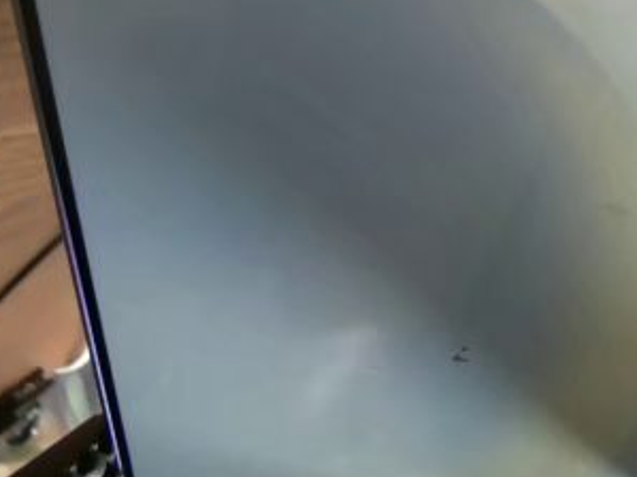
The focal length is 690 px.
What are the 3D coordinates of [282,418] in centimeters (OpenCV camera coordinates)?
(-0.4, 2.3, 9.1)

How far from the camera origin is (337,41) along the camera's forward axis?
67 mm

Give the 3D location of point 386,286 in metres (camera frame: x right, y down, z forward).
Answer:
(0.008, 0.005, 0.080)

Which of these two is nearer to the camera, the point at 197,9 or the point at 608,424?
the point at 197,9

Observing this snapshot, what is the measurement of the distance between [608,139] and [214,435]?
0.06 m

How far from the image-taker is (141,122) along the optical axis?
0.236 feet

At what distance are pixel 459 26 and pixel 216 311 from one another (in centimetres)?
4.3

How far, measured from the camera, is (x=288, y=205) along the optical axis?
76mm

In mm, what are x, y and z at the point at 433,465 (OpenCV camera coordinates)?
(16, 31, 94)

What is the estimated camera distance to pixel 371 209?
0.248 feet

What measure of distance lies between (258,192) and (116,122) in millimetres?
16

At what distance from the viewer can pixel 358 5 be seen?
0.07m

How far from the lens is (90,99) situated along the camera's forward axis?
0.07 metres

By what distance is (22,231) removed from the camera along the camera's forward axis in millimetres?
346

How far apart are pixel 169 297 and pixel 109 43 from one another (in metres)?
0.03

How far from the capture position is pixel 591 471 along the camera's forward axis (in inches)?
3.62

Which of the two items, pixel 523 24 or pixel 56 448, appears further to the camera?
pixel 56 448

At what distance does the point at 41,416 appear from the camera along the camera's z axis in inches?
26.34
